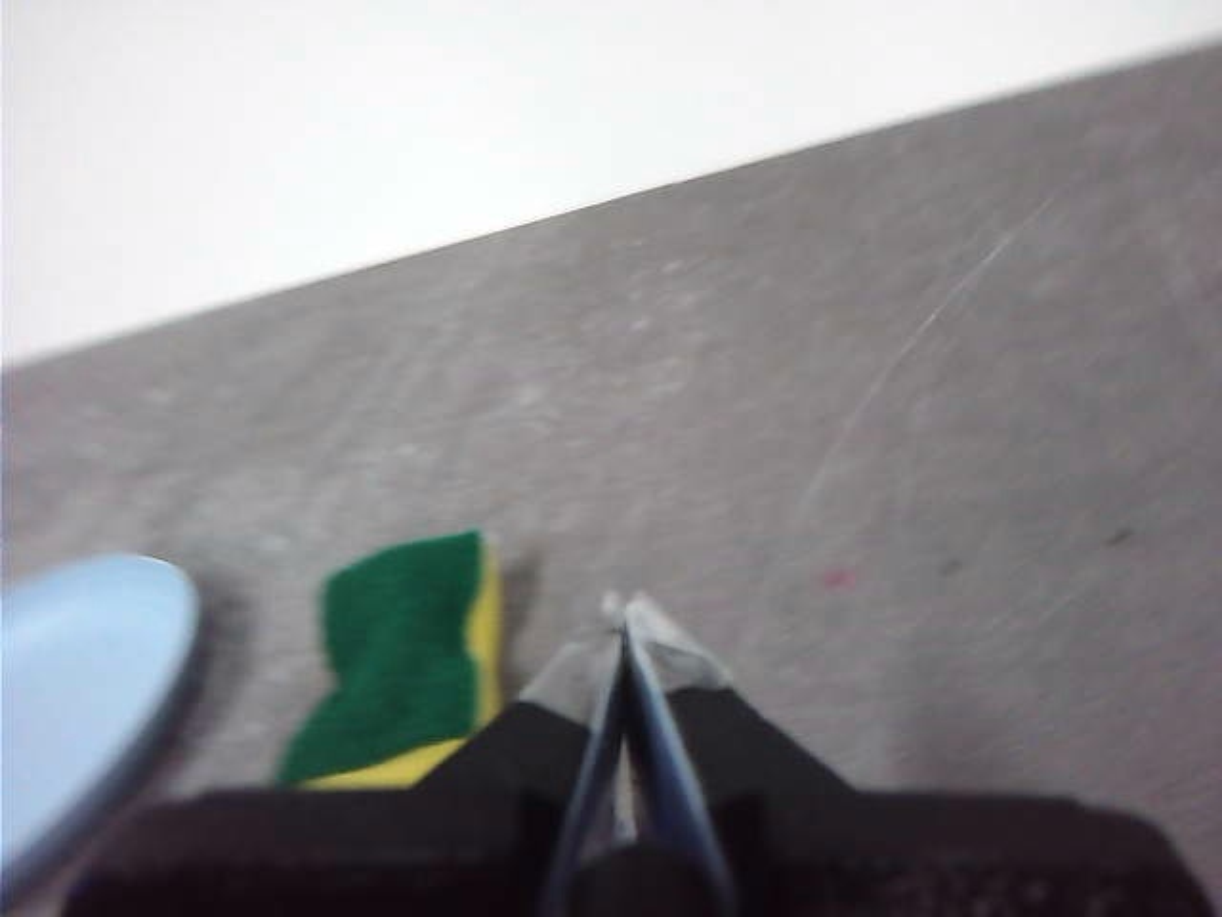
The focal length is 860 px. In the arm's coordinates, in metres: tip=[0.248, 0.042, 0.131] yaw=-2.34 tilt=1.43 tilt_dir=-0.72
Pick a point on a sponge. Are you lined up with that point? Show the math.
Sponge: at (405, 656)
Going straight down, the gripper lands: below the picture
Offset right in the picture: about -0.103 m
Offset up in the picture: about 0.117 m
Picture right, in the arm's axes = (cos(yaw), sin(yaw)) = (cos(-2.34), sin(-2.34)) = (-0.696, -0.718)
Picture up, in the arm's axes = (-sin(yaw), cos(yaw)) = (0.718, -0.696)
Move = offset right * picture right + offset up * picture up = -0.103 * (-0.696, -0.718) + 0.117 * (0.718, -0.696) = (0.156, -0.007) m
Goal = tip + move = (0.248, 0.042) + (0.156, -0.007) = (0.404, 0.035) m
Length of the move = sqrt(0.156^2 + (-0.007)^2) = 0.156 m
Lined up (within 0.02 m)? 0.156 >= 0.02, so no
